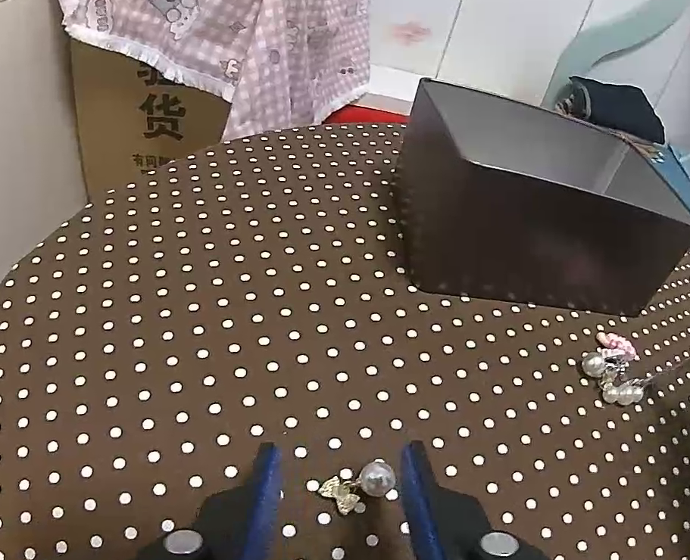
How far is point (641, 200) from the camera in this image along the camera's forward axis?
0.238m

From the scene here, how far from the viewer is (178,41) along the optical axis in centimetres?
68.1

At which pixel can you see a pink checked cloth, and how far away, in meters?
[222,6], 0.657 meters

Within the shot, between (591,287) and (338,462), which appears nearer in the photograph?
(338,462)

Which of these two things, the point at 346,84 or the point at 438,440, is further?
the point at 346,84

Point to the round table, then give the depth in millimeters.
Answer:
(131, 362), 158 millimeters

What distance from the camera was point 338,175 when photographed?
272 mm

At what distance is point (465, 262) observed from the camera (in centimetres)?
20.0

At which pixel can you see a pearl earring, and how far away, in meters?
[373, 480], 0.139 meters

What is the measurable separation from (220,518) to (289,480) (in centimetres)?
6.2

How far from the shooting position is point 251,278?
19.9 cm

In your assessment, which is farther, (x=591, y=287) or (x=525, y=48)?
(x=525, y=48)

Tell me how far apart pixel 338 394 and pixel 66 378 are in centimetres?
10.2

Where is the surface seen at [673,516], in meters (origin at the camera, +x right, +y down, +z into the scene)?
(0.142, 0.095, 0.144)

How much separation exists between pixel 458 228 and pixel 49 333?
0.559 ft

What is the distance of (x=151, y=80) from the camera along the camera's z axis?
81.2 centimetres

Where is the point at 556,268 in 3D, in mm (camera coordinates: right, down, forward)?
(98, -7, 203)

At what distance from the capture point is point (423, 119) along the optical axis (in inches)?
8.63

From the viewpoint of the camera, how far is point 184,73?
70.8cm

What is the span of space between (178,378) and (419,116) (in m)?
0.167
